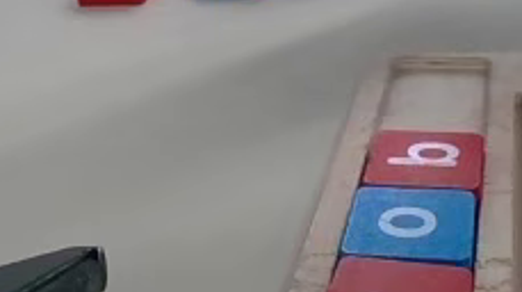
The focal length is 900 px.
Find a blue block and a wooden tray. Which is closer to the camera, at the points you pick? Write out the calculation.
Blue block: at (400, 224), depth ≈ 22.5 cm
Wooden tray: at (491, 94), depth ≈ 29.9 cm
Depths: 22.5 < 29.9
Closer to the camera: blue block
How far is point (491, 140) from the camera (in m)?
0.270
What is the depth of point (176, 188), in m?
0.264
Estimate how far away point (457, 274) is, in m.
0.206
